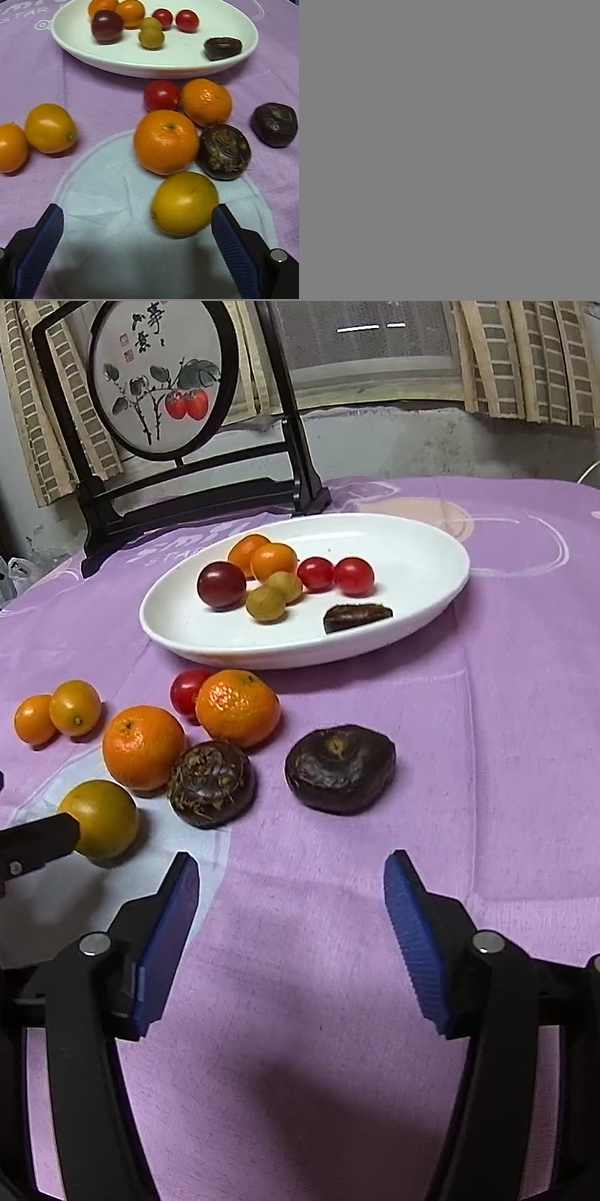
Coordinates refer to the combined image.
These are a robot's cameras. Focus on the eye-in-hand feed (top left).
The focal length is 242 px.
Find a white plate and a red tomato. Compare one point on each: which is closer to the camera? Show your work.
White plate: at (214, 0), depth ~ 31.1 cm
Red tomato: at (160, 94), depth ~ 18.6 cm
Depths: 18.6 < 31.1
Answer: red tomato
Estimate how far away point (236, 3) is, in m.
0.355
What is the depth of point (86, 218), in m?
0.151
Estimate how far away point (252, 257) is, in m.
0.072
